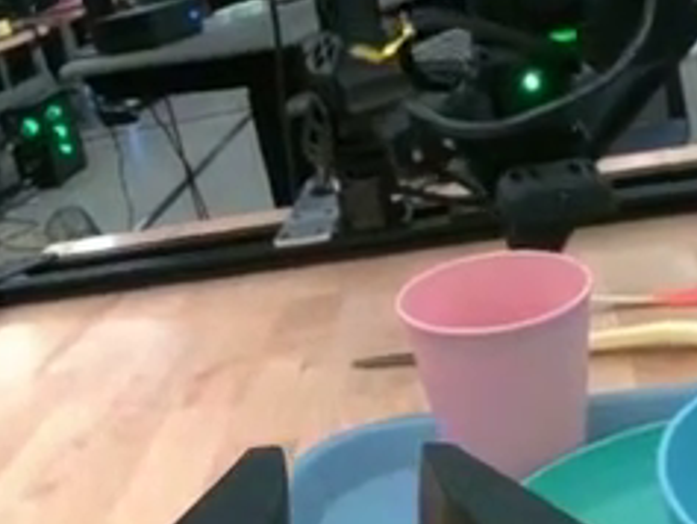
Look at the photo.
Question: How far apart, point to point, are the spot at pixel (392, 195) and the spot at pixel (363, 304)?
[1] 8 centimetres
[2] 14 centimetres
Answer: 2

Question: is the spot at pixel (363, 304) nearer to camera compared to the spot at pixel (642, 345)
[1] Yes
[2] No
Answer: 2

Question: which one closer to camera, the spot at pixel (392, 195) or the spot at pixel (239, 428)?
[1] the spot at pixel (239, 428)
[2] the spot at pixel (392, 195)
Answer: 1

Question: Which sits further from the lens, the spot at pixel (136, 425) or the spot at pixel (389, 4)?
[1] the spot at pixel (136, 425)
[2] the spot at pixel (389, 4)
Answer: 2

